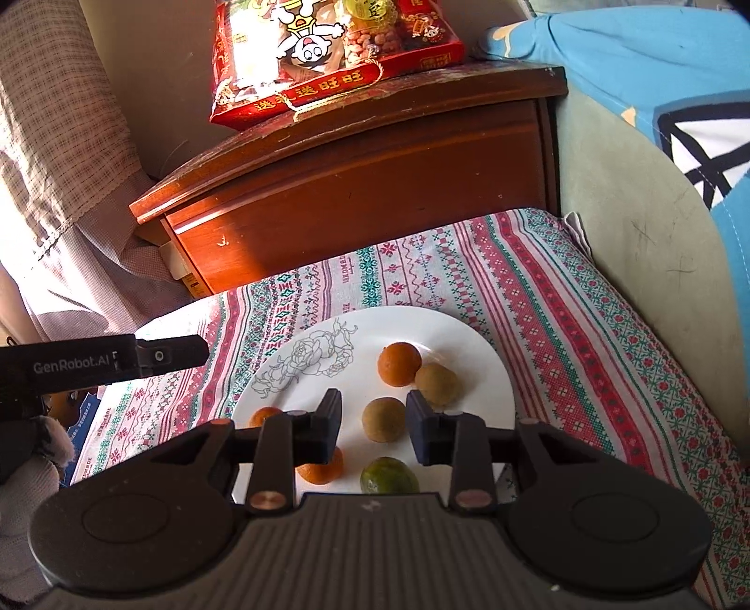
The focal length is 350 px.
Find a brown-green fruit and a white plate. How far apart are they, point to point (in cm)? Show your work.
Brown-green fruit: pixel (384, 418), depth ≈ 20.2 cm
White plate: pixel (337, 352), depth ≈ 28.4 cm
Difference in the image plane ≈ 4.7 cm
Depth difference = 28.4 − 20.2 = 8.2 cm
Total distance = √(difference in the image plane² + depth difference²) = √(4.7² + 8.2²) = 9.5 cm
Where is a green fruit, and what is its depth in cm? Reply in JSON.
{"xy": [386, 475], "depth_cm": 16.8}
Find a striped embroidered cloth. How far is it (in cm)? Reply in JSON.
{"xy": [589, 369], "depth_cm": 19.7}
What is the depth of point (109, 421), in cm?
31.3
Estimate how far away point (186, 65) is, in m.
0.541
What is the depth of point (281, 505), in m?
0.055
